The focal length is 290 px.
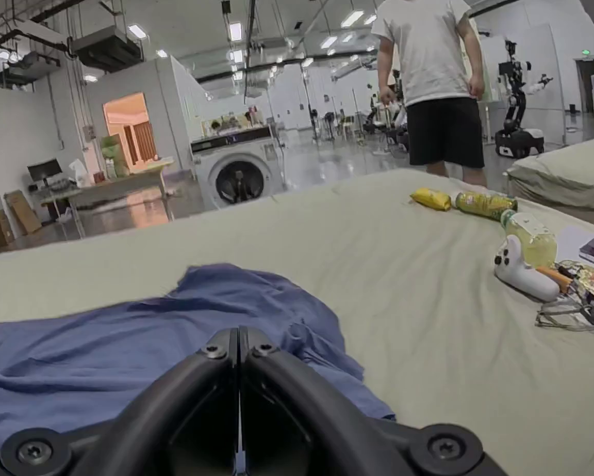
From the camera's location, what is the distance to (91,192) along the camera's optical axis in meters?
1.63

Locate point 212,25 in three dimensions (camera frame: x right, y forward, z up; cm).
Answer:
(-231.6, 697.7, 637.0)

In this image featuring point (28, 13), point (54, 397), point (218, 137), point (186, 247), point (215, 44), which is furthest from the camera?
point (215, 44)

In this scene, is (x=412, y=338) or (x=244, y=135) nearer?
(x=412, y=338)

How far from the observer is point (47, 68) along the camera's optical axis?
3.88 m

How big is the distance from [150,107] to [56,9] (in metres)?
3.31

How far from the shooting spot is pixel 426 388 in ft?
0.89

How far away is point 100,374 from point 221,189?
185.5cm

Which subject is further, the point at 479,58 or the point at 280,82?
the point at 280,82

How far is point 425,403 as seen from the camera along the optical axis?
0.25 m

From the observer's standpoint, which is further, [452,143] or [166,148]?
[166,148]

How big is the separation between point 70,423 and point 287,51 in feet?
30.35

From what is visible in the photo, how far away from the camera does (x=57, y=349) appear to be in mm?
356

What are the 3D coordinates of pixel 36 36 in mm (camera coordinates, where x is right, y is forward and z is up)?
(-4161, 2642, 3256)

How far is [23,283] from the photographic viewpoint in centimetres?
61.1

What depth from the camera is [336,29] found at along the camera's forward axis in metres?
7.37

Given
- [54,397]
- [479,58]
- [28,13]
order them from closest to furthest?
[54,397] → [479,58] → [28,13]

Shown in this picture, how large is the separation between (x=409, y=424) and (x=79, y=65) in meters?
8.08

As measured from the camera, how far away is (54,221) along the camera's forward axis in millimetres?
4549

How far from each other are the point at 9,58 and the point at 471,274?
730.2cm

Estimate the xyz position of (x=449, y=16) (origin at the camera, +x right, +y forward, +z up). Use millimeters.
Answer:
(889, 1149, 1121)

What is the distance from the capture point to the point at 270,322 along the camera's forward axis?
0.40 m

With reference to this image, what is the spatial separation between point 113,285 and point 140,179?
138.8cm
